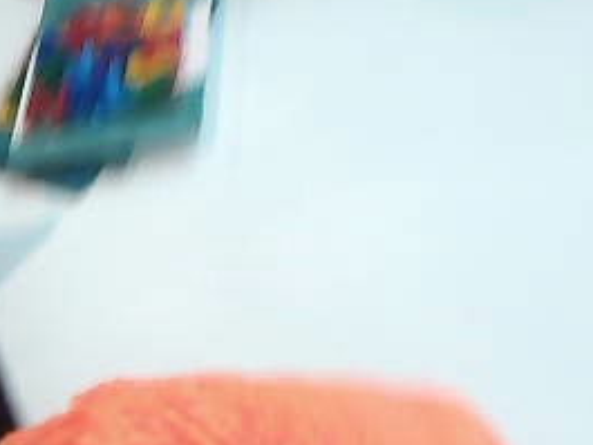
How far apart, point to point, are the surface at x=59, y=121 and the surface at x=468, y=106?
1) 42 centimeters 2) 25 centimeters
Answer: 2)
What is the Euclidean distance between the surface at x=408, y=88 and the surface at x=441, y=48?
1) 1 centimeter 2) 2 centimeters 3) 4 centimeters
Answer: 3)
does the surface at x=59, y=121 sit further than 25 centimeters away from the lens
1) Yes 2) No
Answer: 1)
i need the depth for the surface at x=441, y=48
1) 17 centimeters 2) 33 centimeters 3) 62 centimeters
Answer: 3)
